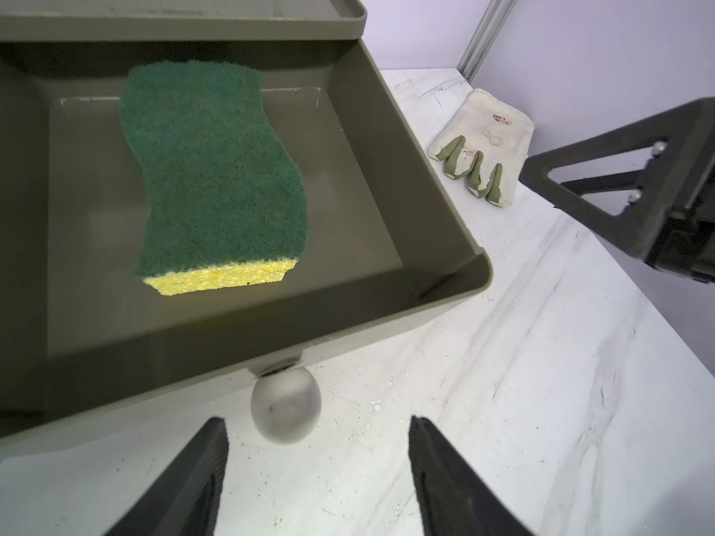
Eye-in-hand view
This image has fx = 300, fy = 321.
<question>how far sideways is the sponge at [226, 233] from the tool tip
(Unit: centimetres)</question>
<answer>For the sponge at [226, 233]: 4.0 centimetres to the left.</answer>
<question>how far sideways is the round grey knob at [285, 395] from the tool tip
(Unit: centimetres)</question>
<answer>For the round grey knob at [285, 395]: 1.4 centimetres to the left.</answer>
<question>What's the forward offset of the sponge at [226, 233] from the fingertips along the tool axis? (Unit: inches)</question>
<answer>About 2.2 inches along the axis.</answer>
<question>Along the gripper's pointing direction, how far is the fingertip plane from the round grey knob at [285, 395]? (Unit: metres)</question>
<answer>It's 0.019 metres.</answer>
